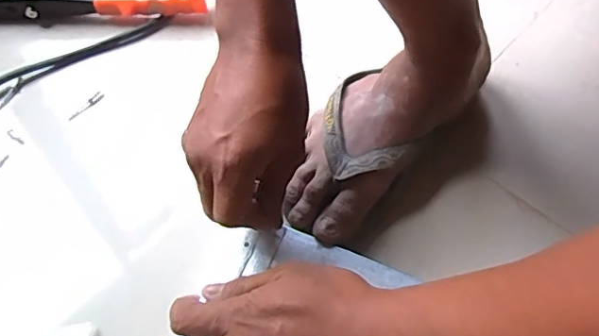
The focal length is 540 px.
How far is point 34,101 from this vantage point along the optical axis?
0.526 m

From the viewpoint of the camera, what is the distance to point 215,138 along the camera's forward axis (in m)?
0.345

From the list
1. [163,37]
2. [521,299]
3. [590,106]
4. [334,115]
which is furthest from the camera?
[163,37]

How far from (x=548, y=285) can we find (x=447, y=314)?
0.209 feet

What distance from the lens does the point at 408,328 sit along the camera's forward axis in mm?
297

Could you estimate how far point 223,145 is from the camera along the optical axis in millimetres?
339

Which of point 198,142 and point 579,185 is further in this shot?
point 579,185

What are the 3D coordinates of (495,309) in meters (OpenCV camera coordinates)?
(0.091, 0.065, 0.242)

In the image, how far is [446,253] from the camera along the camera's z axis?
43.0cm

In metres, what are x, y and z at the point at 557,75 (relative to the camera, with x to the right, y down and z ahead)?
(0.267, -0.096, 0.525)

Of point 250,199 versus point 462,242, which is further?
point 462,242

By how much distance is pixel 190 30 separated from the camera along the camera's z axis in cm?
57.0

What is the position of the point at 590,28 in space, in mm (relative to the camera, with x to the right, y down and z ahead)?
(324, -154, 557)

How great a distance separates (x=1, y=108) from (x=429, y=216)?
386 mm

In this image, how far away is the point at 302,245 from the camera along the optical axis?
411mm

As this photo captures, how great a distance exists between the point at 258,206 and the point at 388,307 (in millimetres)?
112

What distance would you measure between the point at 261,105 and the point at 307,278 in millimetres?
117

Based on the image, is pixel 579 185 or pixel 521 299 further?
pixel 579 185

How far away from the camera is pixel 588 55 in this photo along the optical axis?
1.755 ft

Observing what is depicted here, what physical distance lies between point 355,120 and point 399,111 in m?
0.039

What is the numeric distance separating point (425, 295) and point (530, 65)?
1.119 ft

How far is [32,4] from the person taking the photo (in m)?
0.561

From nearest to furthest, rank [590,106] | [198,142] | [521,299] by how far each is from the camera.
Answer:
[521,299]
[198,142]
[590,106]
